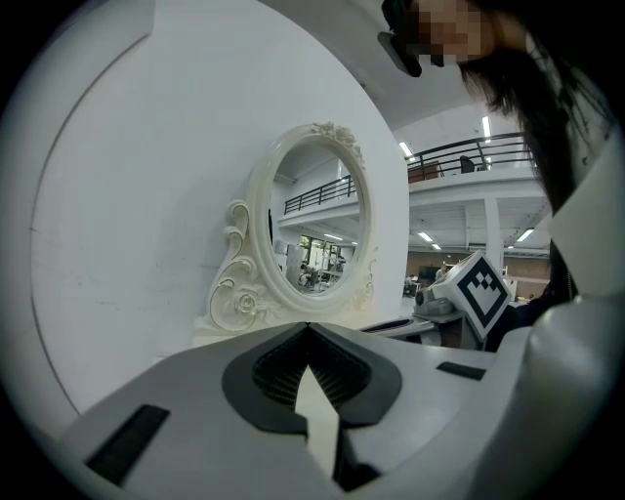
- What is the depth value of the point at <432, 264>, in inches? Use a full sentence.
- The camera is separated from the point at <432, 264> by 232.5 inches.
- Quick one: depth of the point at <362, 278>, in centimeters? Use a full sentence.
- From the lens, the point at <362, 278> is about 59.8 centimeters away.
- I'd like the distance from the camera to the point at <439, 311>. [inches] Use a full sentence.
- The camera is separated from the point at <439, 311> by 4.8 inches.
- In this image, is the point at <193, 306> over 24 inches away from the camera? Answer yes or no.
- No.
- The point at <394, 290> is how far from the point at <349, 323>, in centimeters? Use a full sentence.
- The point at <349, 323> and the point at <394, 290> are 48.9 centimeters apart.
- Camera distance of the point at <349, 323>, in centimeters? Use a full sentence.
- The point at <349, 323> sits 57.1 centimeters from the camera.
